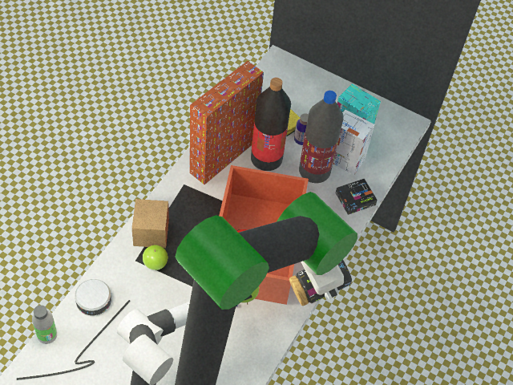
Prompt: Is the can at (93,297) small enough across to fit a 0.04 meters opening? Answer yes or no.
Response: No

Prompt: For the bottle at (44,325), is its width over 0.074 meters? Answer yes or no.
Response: No

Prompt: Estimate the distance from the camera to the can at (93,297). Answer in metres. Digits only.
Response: 2.10

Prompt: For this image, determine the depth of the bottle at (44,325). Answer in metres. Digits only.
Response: 1.99

